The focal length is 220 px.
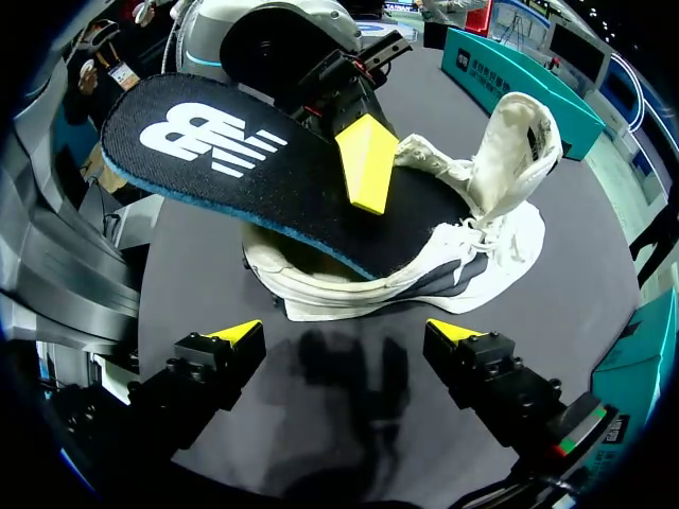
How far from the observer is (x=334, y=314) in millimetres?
185

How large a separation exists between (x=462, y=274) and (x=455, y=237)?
49mm

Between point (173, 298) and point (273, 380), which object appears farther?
point (173, 298)

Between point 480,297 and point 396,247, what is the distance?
0.12 metres

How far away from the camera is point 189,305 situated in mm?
203

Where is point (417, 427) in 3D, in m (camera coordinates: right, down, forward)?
(0.066, 0.166, 0.144)

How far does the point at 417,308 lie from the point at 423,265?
100 millimetres

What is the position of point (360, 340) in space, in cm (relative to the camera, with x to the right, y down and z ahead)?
(1.4, 8.6, 18.5)

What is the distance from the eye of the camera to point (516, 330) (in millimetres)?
174

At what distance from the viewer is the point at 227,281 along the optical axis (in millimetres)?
215

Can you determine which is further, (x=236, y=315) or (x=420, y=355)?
(x=236, y=315)

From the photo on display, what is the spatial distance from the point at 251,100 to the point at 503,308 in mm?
267

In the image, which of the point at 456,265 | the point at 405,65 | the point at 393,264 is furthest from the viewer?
the point at 405,65

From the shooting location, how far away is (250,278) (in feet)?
0.71

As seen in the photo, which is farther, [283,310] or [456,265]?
[283,310]

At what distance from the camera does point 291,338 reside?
0.617 ft

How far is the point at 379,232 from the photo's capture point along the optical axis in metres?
0.11

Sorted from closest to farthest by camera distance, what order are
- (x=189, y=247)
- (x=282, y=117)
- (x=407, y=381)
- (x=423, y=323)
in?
(x=282, y=117)
(x=407, y=381)
(x=423, y=323)
(x=189, y=247)

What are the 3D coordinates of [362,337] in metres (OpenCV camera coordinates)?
(0.016, 0.083, 0.187)

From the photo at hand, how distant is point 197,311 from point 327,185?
0.21 meters

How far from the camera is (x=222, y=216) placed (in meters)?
0.25

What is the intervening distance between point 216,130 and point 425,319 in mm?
206

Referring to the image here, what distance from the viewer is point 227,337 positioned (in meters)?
0.08
